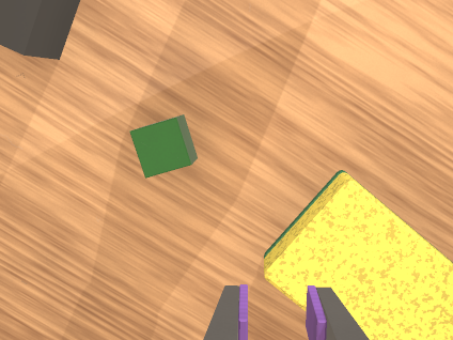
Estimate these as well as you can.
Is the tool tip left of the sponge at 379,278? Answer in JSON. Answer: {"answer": true}
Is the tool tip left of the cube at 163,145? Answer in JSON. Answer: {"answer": false}
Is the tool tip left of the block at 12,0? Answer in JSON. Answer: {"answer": false}
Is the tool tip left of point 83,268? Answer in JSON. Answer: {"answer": false}
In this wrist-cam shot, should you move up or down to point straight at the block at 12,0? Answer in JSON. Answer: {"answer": "up"}
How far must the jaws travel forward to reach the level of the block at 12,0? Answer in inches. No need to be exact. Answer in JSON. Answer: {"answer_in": 3}
